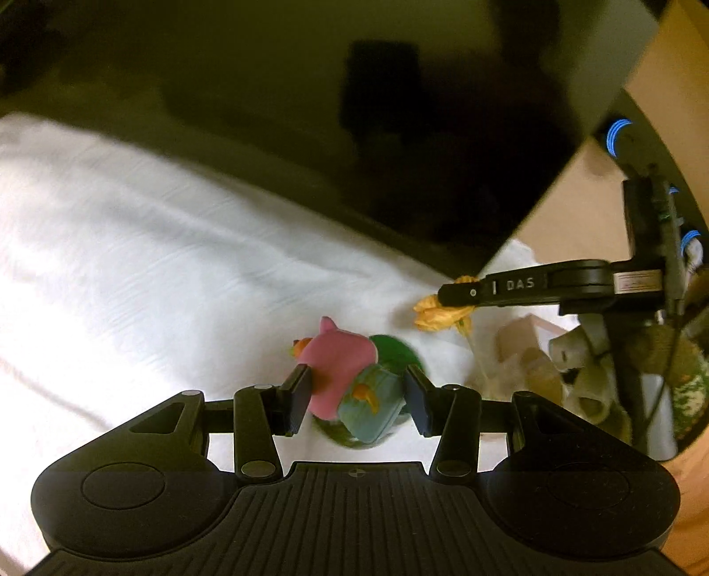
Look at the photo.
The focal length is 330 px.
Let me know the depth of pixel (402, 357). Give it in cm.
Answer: Around 23.4 cm.
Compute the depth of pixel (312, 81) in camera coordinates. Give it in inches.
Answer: 8.0 in, roughly.
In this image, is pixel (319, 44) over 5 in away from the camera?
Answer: yes
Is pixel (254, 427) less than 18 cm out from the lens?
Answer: yes
